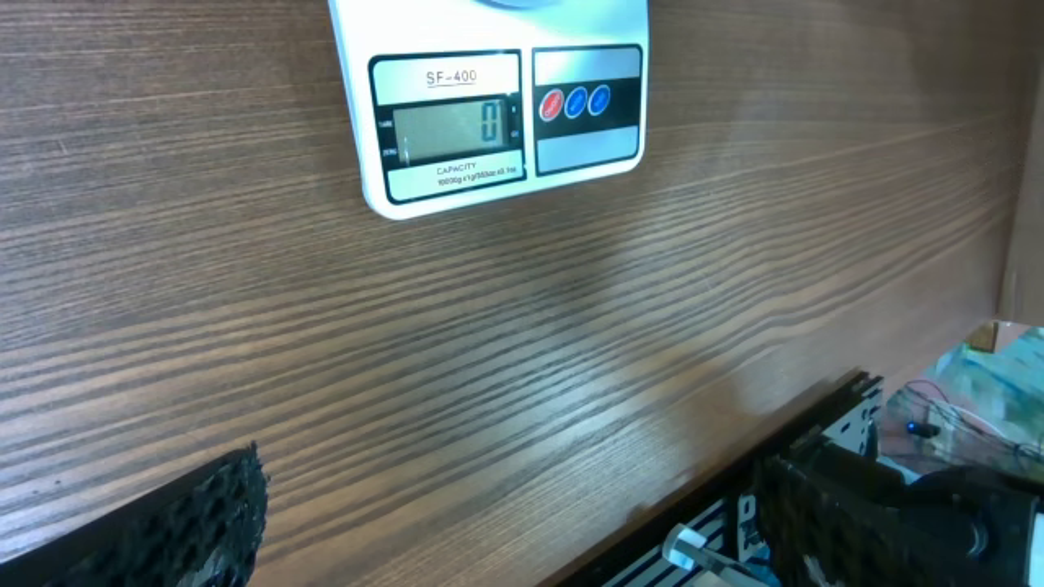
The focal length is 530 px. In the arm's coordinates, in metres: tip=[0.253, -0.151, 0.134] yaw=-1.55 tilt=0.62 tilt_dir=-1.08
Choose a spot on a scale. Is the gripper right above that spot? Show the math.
Scale: pixel (498, 87)
Going straight down, the gripper lands at: (327, 315)
Offset right in the image: about 0.069 m
Offset up in the image: about 0.094 m
Image right, in the arm's axes = (cos(yaw), sin(yaw)) = (cos(-1.55), sin(-1.55)) = (0.021, -1.000)
Image up, in the arm's axes = (-sin(yaw), cos(yaw)) = (1.000, 0.021)
Move = offset right * image right + offset up * image up = 0.069 * (0.021, -1.000) + 0.094 * (1.000, 0.021) = (0.095, -0.067) m
New position = tip + move = (0.253, -0.151) + (0.095, -0.067) = (0.348, -0.218) m
Length of the move = sqrt(0.095^2 + (-0.067)^2) = 0.116 m
Lined up (within 0.02 m)? 0.116 >= 0.02, so no
